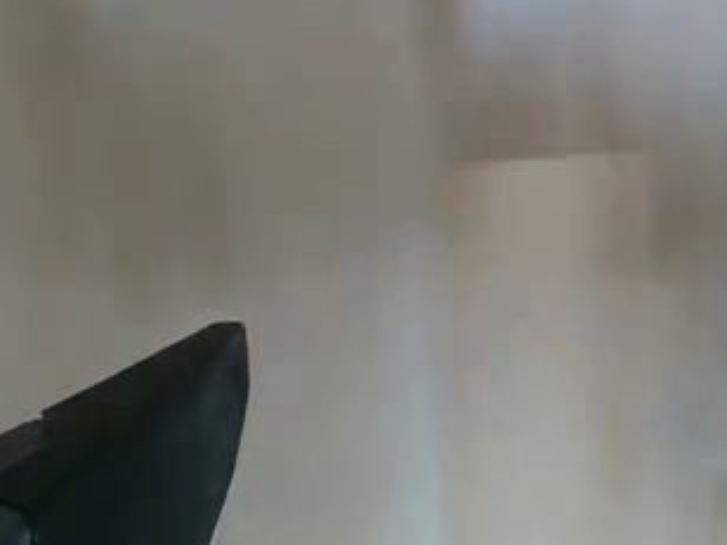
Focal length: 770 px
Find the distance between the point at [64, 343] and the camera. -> Maybe 127 mm.
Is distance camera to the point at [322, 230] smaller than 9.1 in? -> yes
